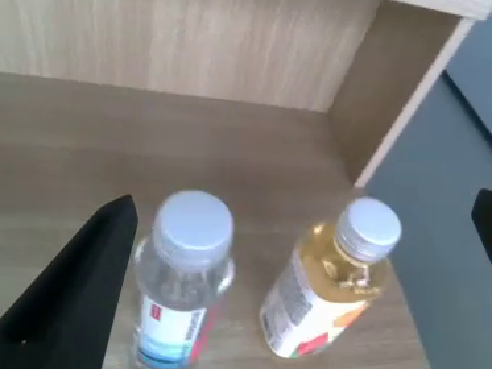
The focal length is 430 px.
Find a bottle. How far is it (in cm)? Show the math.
Position in the image: (333, 278)
Opposite edges: (295, 246), (363, 309)
Apparent size = √((363 − 295)² + (309 − 246)²) = 93 px
Real size ≈ 6.6 cm
Distance = focal length × real size / apparent size = 430 × 6.6 / 93 = 30.5 cm
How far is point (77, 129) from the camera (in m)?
0.48
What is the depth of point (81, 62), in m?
0.49
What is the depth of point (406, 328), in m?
0.46
